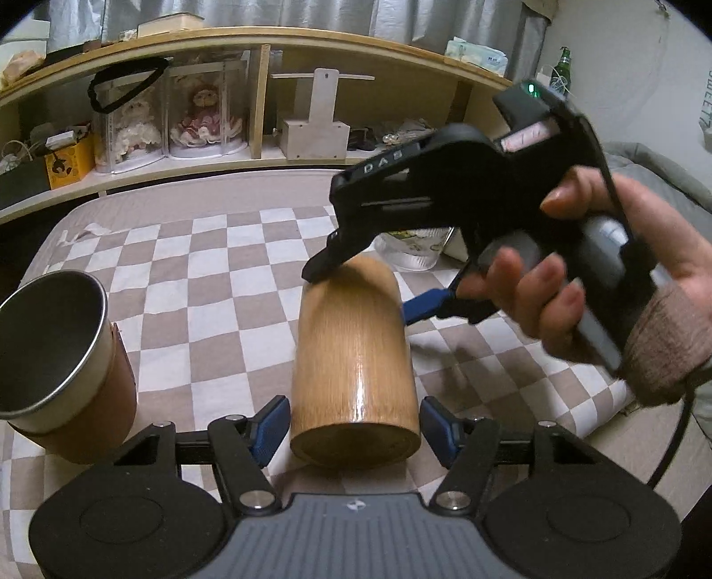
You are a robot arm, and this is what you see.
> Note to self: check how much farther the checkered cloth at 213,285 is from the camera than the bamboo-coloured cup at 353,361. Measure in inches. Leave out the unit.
5.3
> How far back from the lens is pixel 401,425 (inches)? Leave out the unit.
5.1
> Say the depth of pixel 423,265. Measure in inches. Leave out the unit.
13.4
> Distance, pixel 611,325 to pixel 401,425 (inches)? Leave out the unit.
4.1
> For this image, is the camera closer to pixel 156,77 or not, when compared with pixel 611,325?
Nope
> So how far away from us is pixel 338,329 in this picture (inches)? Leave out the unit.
6.2
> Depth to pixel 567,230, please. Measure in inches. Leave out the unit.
5.2
